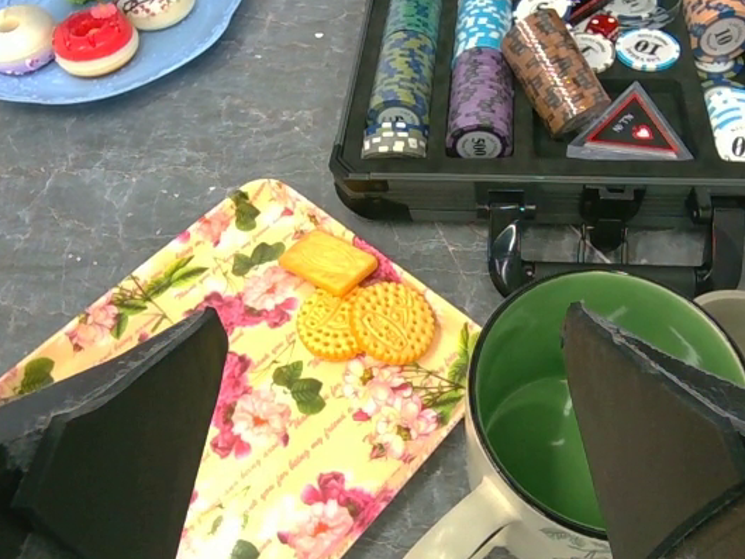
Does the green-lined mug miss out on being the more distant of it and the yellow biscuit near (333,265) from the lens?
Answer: yes
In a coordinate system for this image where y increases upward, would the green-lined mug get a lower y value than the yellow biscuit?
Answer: yes
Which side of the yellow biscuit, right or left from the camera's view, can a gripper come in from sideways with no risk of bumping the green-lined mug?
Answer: left
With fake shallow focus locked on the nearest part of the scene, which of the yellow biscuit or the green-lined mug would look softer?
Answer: the yellow biscuit
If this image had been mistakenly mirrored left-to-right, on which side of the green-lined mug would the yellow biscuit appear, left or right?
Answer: right
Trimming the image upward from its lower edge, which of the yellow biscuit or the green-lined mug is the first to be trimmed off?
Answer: the green-lined mug
